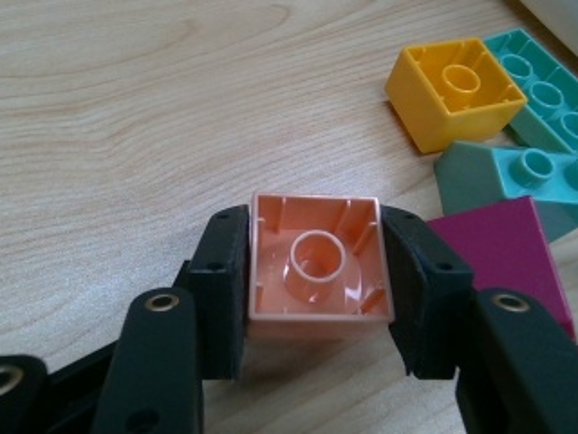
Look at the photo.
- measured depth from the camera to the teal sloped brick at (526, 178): 4 inches
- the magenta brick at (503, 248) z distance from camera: 4 inches
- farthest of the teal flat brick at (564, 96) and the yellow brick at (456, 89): the teal flat brick
